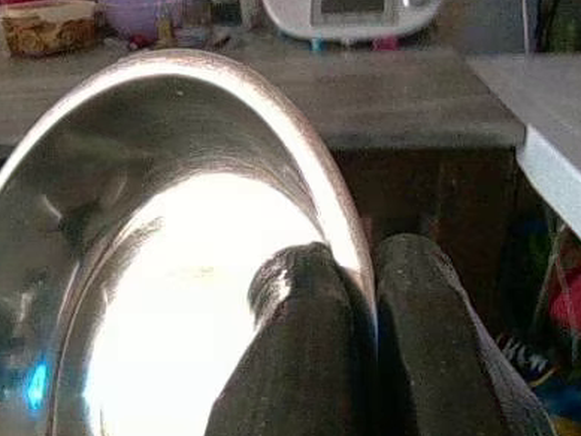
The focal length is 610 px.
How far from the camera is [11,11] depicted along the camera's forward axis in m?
0.875

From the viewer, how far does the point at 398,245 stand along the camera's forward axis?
91mm

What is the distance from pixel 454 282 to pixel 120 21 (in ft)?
3.197

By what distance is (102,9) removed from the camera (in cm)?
95.1

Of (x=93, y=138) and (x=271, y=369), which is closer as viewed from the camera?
(x=271, y=369)

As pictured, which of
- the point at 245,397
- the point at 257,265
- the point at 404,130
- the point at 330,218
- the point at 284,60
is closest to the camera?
the point at 245,397

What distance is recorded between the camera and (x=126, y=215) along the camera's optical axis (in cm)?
17.5

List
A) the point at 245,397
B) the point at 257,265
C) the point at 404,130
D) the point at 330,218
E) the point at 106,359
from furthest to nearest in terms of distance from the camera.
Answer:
the point at 404,130 → the point at 106,359 → the point at 257,265 → the point at 330,218 → the point at 245,397

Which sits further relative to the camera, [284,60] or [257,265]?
[284,60]

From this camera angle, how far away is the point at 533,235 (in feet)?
3.353

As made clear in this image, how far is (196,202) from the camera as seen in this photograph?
0.528 feet

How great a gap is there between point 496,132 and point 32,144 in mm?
430

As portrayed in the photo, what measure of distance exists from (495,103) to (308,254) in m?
0.527

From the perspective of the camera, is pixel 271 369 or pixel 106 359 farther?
pixel 106 359

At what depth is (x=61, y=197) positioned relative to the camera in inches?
6.75

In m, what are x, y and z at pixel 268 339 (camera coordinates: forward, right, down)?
(0.071, -0.003, 0.014)

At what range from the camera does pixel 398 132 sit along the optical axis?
1.688 ft

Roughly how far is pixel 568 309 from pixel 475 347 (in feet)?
3.085

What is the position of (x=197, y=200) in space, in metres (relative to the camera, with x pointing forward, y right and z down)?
(0.160, -0.025, -0.005)

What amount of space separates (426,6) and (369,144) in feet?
1.279

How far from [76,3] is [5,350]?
86.8 centimetres

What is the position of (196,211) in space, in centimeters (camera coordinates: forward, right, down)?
(16.1, -2.5, -0.2)

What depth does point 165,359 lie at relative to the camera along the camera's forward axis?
6.40 inches
